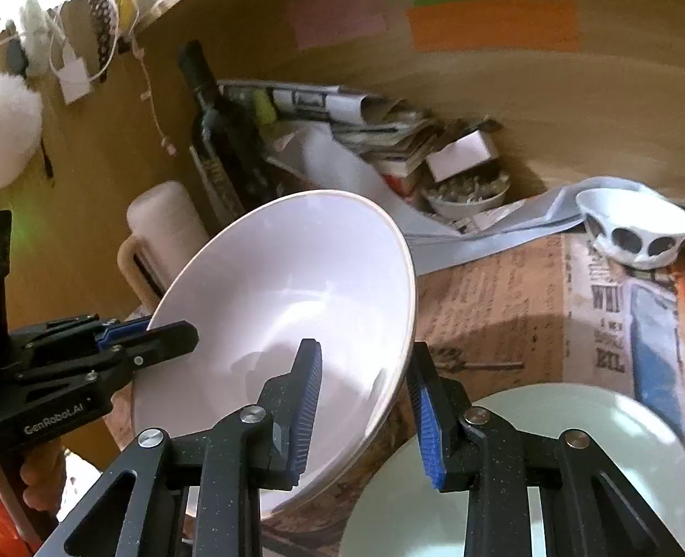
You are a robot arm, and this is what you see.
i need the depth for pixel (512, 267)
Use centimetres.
approx. 30.4 centimetres
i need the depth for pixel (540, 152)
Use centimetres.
approx. 34.5 centimetres
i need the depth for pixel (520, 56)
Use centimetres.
approx. 28.3 centimetres
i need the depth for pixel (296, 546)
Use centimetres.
approx. 15.9 centimetres
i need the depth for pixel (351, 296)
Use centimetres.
approx. 16.8 centimetres
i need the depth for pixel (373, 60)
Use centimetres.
approx. 38.5 centimetres
